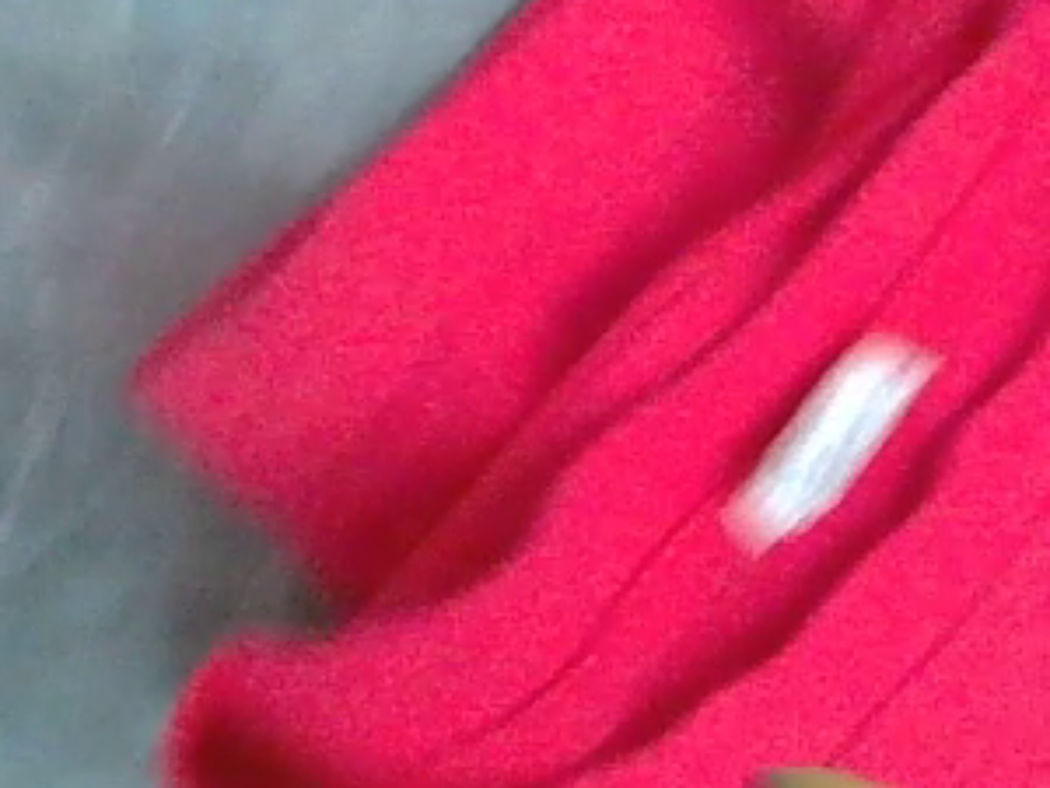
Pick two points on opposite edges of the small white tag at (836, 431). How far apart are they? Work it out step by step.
Actual size ~ 3.4 cm
Edges: (751, 544), (903, 344)
Size in the image = sqrt((903 - 751)**2 + (544 - 344)**2) = 251 px
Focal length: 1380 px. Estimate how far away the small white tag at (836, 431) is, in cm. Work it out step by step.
Depth = focal length * actual size / size in the image = 1380 * 3.4 / 251 = 18.7 cm
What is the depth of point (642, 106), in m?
0.18
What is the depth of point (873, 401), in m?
0.18
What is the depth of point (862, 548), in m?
0.19
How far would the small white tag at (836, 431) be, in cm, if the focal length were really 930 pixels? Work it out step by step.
Depth = focal length * actual size / size in the image = 930 * 3.4 / 251 = 12.6 cm
